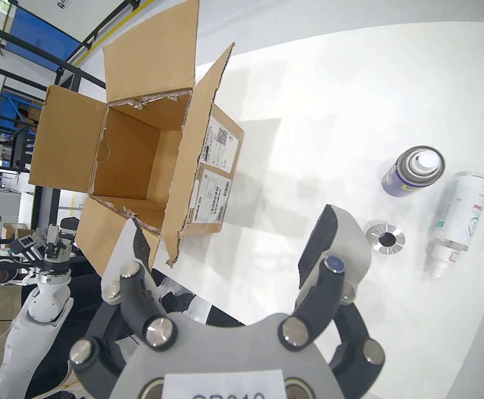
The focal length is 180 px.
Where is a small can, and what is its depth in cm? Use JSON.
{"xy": [421, 165], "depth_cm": 16.6}
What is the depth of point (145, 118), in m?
0.466
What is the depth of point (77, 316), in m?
0.646
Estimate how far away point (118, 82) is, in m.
0.373
